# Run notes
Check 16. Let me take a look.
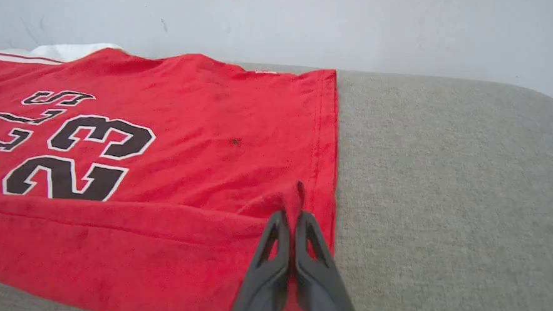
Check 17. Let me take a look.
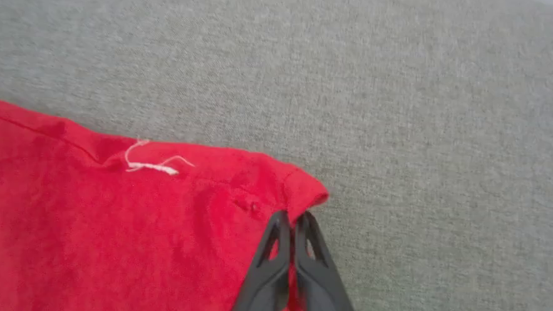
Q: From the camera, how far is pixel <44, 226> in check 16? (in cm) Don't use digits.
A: seventeen centimetres
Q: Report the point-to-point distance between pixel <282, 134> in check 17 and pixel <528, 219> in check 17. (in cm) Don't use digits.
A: fourteen centimetres
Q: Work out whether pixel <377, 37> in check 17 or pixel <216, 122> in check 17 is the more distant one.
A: pixel <377, 37> in check 17
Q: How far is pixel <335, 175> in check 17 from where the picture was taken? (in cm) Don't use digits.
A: fifteen centimetres
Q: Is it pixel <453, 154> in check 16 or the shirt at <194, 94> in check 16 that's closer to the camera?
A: pixel <453, 154> in check 16
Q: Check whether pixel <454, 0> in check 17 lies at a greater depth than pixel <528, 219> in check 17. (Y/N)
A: Y
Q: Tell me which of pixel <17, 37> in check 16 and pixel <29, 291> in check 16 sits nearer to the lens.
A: pixel <29, 291> in check 16
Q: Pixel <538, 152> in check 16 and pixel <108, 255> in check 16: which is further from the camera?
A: pixel <538, 152> in check 16
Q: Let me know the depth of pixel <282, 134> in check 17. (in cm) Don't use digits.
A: sixteen centimetres
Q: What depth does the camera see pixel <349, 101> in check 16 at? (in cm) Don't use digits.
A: thirty-one centimetres
